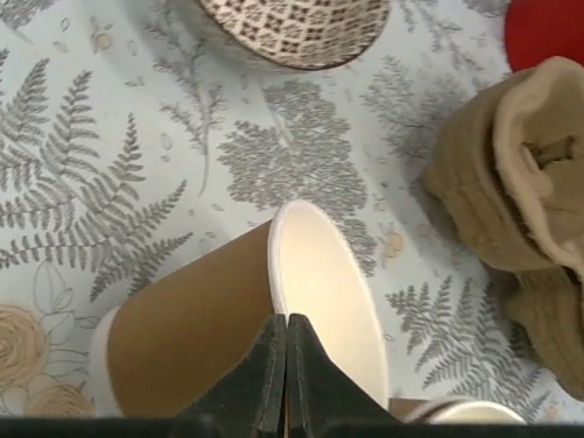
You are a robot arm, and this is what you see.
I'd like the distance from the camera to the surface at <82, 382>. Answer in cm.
25.1

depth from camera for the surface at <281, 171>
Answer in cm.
31.4

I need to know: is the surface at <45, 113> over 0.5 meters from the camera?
No

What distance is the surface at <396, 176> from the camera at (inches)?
13.7

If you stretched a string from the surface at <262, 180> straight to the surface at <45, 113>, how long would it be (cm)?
11.6

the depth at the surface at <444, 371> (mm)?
344

